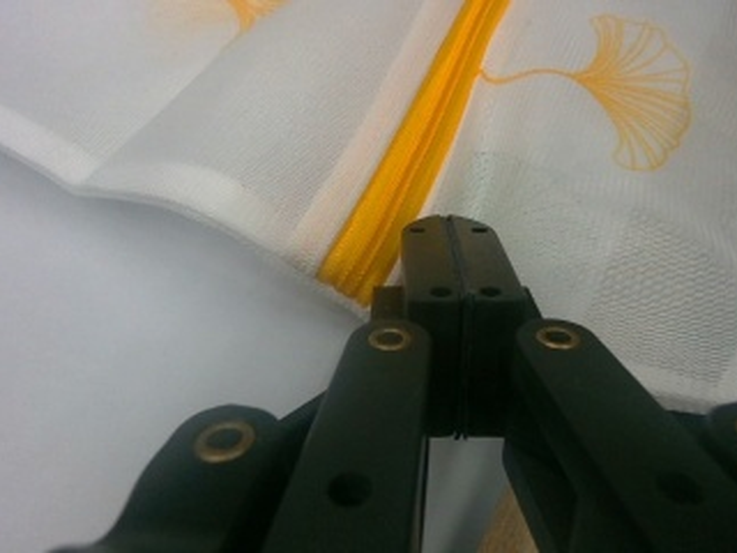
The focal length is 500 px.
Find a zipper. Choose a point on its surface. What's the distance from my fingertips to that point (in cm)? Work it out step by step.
Where the fingertips would meet: pixel (457, 285), depth ~ 11.2 cm
Zipper: pixel (362, 254), depth ~ 10.4 cm
Forward = object depth - fingertip depth = 10.4 - 11.2 = -0.8 cm
Right of the fingertips ~ -2.0 cm
Down from the fingertips ~ -0.7 cm
Straight-line distance = sqrt(forward**2 + right**2 + down**2) = sqrt((-0.8)**2 + (-2.0)**2 + (-0.7)**2) = 2.3 cm
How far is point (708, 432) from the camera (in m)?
0.060
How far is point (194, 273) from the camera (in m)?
0.117
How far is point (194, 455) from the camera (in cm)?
5.7
